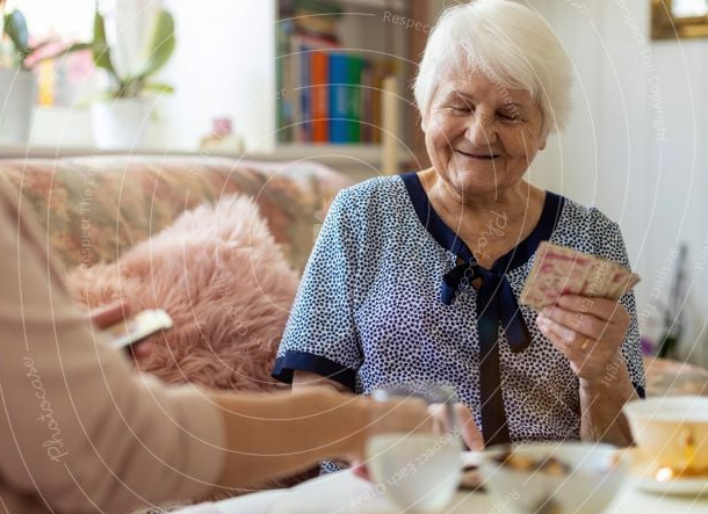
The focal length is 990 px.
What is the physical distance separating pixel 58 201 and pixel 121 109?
0.52 metres

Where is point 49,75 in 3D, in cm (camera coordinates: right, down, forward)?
(-49, -29, 160)

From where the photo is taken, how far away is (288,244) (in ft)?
4.11

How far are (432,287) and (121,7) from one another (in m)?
0.87

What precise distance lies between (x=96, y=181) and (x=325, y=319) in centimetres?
37

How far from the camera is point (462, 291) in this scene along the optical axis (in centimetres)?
92

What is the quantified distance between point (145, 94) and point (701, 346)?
1.07 meters

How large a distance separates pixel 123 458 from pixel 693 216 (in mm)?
632

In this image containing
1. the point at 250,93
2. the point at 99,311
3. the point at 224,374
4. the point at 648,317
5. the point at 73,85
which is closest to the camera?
the point at 99,311

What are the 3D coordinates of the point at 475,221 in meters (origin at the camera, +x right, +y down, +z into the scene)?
(0.11, -0.03, 0.93)

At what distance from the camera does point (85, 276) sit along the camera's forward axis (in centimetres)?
104

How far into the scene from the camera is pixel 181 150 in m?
1.51

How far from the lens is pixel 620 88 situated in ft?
3.19

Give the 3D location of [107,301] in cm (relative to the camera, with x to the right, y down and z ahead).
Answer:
(-26, 5, 104)

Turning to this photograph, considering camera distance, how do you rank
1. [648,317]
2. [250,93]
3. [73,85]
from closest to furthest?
[648,317]
[73,85]
[250,93]

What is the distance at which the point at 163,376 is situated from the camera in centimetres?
105

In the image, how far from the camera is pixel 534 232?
90cm

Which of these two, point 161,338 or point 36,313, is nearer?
point 36,313

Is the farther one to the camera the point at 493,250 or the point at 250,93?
the point at 250,93

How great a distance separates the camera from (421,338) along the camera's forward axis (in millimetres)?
944

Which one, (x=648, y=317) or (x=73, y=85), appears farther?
(x=73, y=85)

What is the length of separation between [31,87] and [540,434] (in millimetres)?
933

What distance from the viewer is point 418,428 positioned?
70cm
